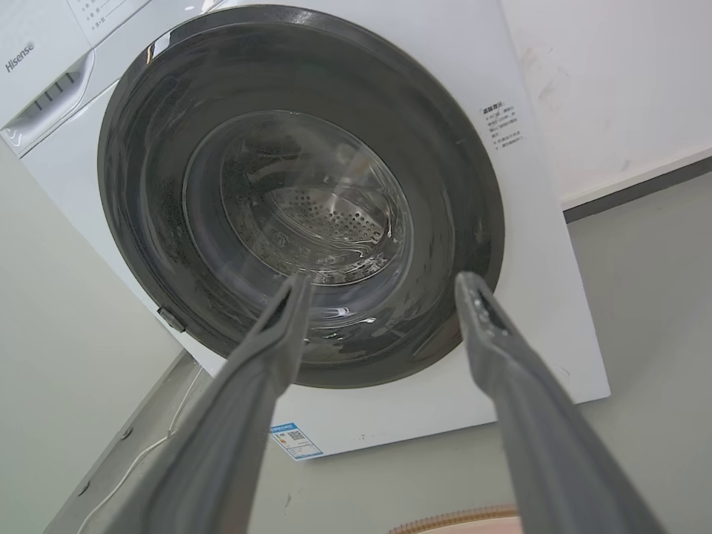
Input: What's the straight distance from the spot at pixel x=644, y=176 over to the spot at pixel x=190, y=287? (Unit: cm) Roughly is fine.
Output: Around 110 cm, point to point.
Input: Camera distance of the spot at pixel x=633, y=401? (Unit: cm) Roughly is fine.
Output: Close to 56 cm.
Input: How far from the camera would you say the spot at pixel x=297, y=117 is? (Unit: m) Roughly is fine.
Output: Depth: 0.40 m.
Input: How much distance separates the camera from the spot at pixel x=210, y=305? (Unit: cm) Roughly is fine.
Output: It's roughly 55 cm from the lens.
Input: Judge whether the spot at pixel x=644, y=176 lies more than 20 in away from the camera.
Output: yes
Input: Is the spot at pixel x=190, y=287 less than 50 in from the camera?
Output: yes
